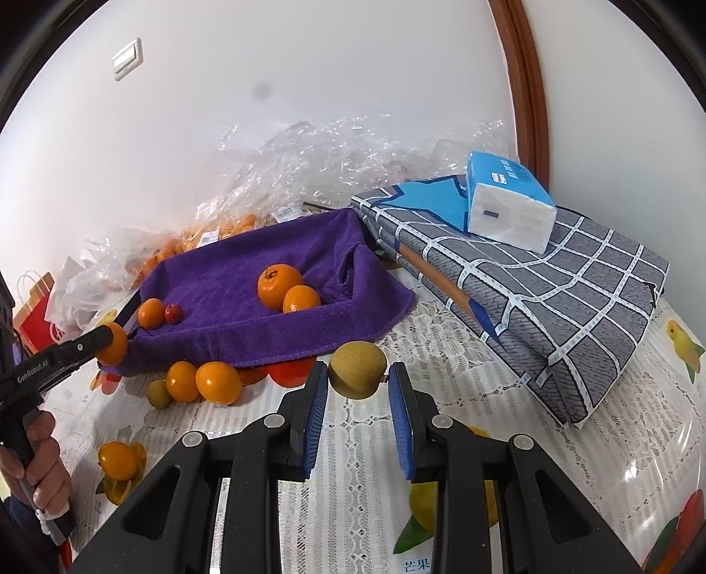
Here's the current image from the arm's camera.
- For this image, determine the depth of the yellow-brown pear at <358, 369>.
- 11.2 cm
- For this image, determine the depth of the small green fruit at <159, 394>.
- 17.3 cm
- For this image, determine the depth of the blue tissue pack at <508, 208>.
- 21.5 cm
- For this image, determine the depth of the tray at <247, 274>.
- 32.1 cm
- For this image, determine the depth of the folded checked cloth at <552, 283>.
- 18.1 cm
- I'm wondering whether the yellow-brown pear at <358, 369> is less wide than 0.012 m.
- No
